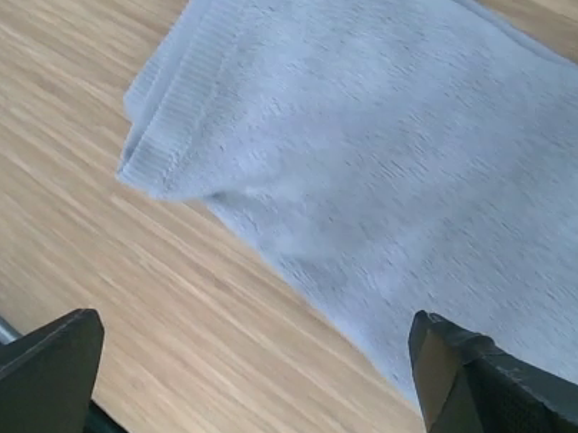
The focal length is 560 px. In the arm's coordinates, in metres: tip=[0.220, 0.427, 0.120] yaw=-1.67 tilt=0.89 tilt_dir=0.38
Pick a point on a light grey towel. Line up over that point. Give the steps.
Light grey towel: pixel (414, 159)
Going straight down, the gripper lands at: (375, 282)
Offset right in the image ~ 0.015 m
Offset up in the image ~ 0.052 m
Image right, in the arm's axes = (cos(yaw), sin(yaw)) = (cos(-1.67), sin(-1.67)) = (-0.099, -0.995)
Image up, in the arm's axes = (-sin(yaw), cos(yaw)) = (0.995, -0.099)
Move = offset right * image right + offset up * image up = 0.015 * (-0.099, -0.995) + 0.052 * (0.995, -0.099) = (0.050, -0.020) m
New position = tip + move = (0.220, 0.427) + (0.050, -0.020) = (0.270, 0.407) m
Distance to move = sqrt(0.050**2 + (-0.020)**2) = 0.054 m
Lined up already (within 0.02 m)? 0.054 >= 0.02, so no
